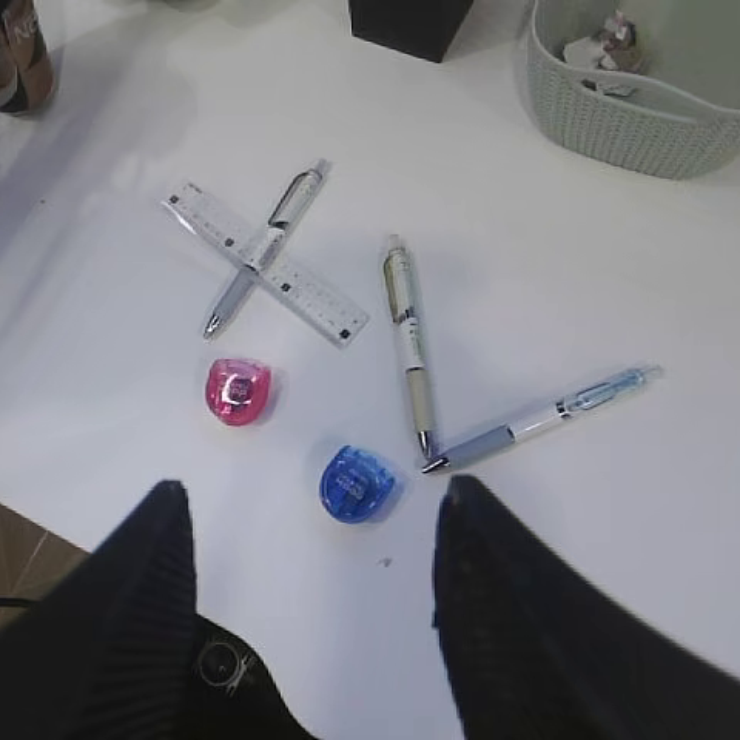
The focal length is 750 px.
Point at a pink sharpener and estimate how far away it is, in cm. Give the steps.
Pixel: (239, 390)
Edges: (205, 390), (271, 395)
Size in the image = sqrt((271 - 205)**2 + (395 - 390)**2) = 66 px
Real size ~ 4.1 cm
Depth = focal length * real size / size in the image = 750 * 4.1 / 66 = 46.6 cm
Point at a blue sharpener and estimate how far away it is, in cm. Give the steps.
Pixel: (359, 483)
Edges: (328, 511), (378, 461)
Size in the image = sqrt((378 - 328)**2 + (511 - 461)**2) = 71 px
Real size ~ 4.1 cm
Depth = focal length * real size / size in the image = 750 * 4.1 / 71 = 43.3 cm
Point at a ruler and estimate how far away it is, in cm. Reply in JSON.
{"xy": [315, 298], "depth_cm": 49.2}
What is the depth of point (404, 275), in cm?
48.4
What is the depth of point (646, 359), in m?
0.450
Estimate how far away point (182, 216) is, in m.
0.514
